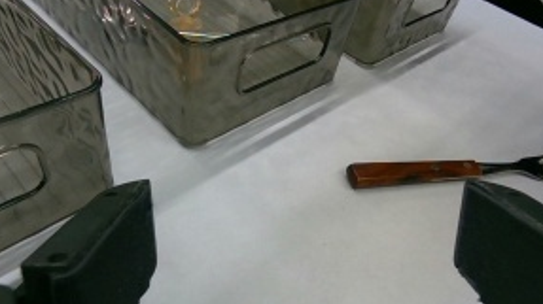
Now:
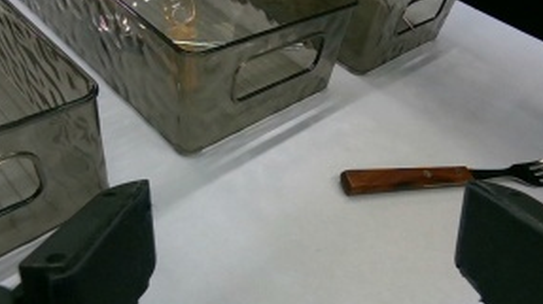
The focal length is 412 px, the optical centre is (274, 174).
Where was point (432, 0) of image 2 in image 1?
out of view
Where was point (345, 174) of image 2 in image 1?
[351, 168]
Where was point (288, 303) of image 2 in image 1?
[294, 297]
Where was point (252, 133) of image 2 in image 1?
[257, 125]
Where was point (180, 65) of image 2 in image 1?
[185, 56]
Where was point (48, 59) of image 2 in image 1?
[51, 50]
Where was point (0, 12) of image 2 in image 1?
[3, 2]
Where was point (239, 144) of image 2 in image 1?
[244, 137]
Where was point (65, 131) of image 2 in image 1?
[68, 122]
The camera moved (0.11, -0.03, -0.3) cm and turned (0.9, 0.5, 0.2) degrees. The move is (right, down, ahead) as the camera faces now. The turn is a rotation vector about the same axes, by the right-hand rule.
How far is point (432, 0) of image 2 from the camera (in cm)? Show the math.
Same point in image 1: out of view, so can't triangulate
Estimated depth ≈ 37.9 cm
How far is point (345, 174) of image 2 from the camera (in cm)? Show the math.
Same point in image 1: (351, 168)
Lens distortion: small
Without the rotation = (351, 168) rotated by (-0.9, -0.5, -0.2) degrees = (347, 174)
Shift in x = 347 − 345 = 2 px, too small to triangulate
Estimated depth ≈ 26.8 cm
